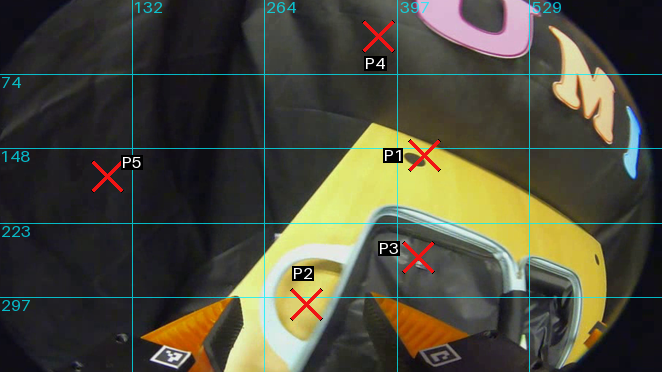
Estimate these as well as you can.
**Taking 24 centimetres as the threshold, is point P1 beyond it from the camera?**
Yep.

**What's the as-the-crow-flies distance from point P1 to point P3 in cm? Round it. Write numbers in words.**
Thirty-six centimetres.

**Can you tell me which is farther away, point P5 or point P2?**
Point P5.

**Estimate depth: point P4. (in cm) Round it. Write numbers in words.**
Forty-five centimetres.

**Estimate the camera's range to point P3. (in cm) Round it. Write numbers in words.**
Twenty-six centimetres.

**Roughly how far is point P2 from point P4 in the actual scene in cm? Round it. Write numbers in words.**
Sixty-three centimetres.

